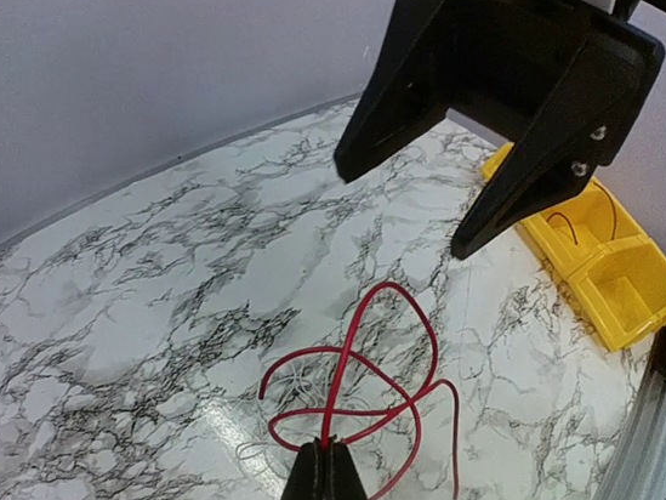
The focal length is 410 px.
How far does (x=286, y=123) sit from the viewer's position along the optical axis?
2.329 ft

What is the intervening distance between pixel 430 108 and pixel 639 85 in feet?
0.274

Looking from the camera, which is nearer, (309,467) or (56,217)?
(309,467)

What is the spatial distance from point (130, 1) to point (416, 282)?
507mm

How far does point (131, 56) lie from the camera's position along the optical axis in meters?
0.458

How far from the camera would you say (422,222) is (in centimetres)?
56.8

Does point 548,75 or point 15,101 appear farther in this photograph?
point 15,101

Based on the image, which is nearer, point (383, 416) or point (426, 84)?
point (426, 84)

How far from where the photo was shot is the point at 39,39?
35.0cm

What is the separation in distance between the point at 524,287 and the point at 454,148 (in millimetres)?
322

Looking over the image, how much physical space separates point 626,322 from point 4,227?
89.7 centimetres

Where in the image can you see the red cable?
(341, 387)

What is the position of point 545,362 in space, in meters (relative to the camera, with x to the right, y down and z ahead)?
(0.252, 0.132, 0.430)

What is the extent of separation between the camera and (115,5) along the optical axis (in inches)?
15.60

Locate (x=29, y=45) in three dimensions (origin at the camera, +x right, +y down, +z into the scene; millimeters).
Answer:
(-353, -240, 346)

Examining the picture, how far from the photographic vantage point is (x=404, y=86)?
0.426 feet

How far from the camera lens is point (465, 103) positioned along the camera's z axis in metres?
0.164

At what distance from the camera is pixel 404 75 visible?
127 millimetres
